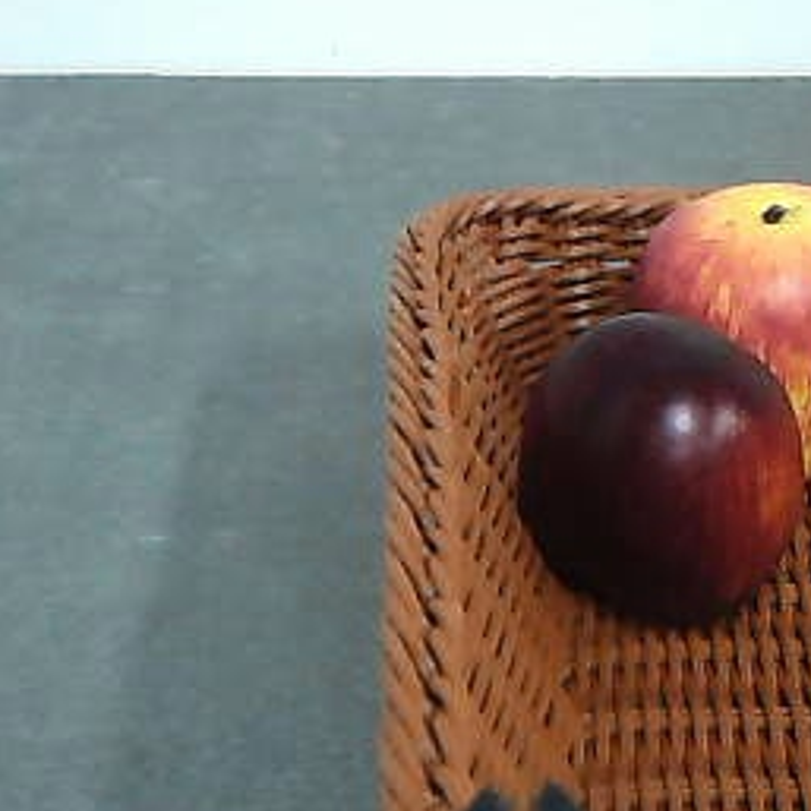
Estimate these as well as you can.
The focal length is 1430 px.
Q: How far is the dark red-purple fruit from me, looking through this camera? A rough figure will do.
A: approximately 12 inches
